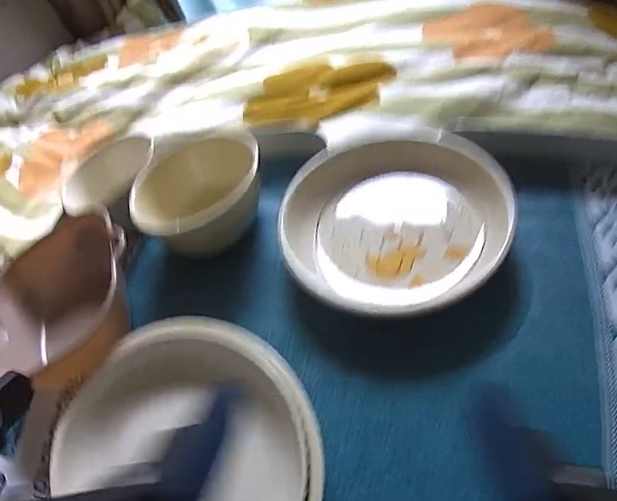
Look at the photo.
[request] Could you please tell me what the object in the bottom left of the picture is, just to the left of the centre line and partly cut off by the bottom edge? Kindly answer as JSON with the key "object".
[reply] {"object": "round cream-coloured dish"}
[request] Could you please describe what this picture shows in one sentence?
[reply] Several cream-coloured bowls and dishes and a brownish container sit on a blue-teal cloth, with floral fabric behind them and blurry dark gripper fingers at the bottom edge.
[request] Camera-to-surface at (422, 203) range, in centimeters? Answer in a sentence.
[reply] The depth at the surface at (422, 203) is 31.0cm.
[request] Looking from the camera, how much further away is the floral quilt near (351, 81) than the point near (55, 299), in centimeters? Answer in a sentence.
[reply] Along the depth axis, the floral quilt near (351, 81) lies beyond the point near (55, 299) by 39.9cm.
